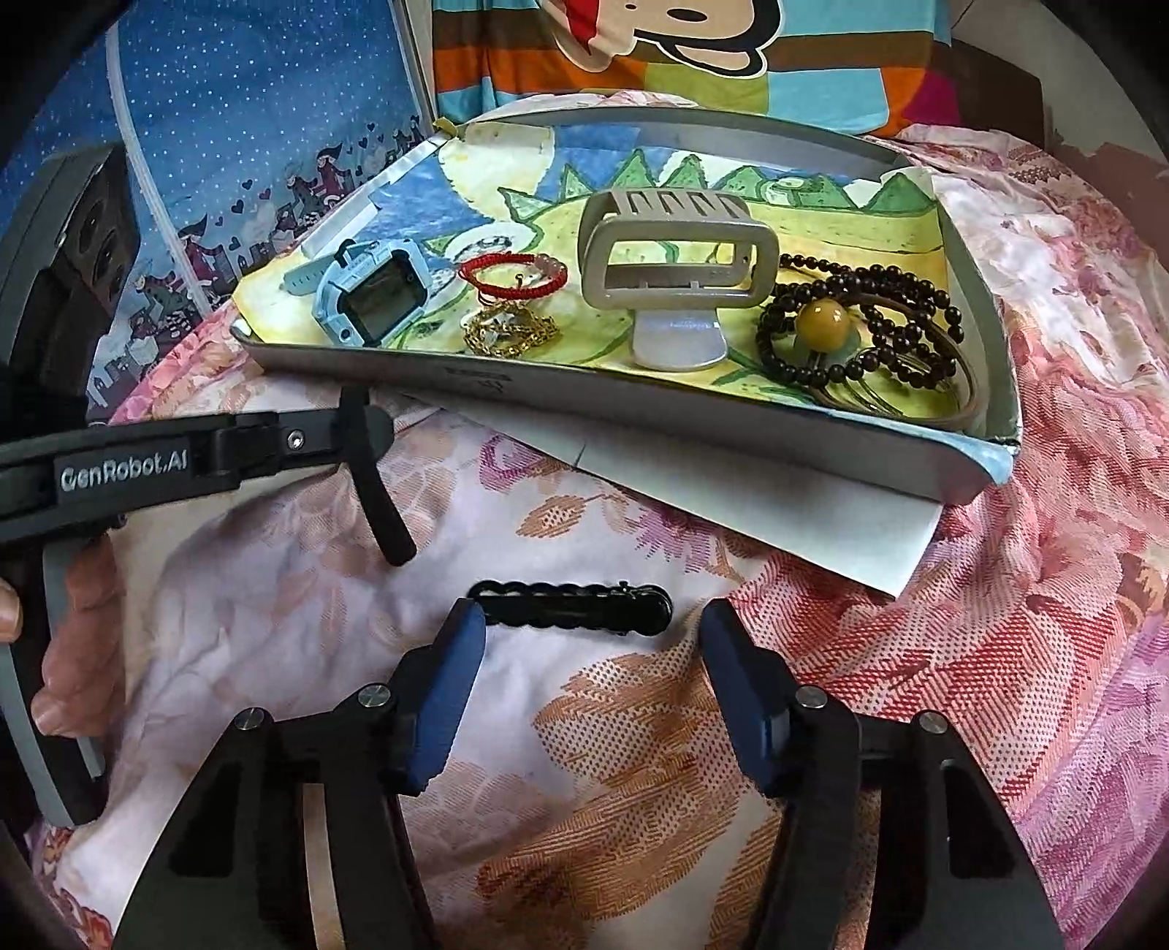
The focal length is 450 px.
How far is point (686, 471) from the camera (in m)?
0.13
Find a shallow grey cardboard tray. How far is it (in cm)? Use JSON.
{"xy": [731, 428], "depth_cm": 11.6}
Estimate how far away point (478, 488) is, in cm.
14.3
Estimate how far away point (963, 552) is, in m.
0.10
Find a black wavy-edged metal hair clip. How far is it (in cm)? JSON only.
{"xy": [578, 603], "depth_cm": 11.9}
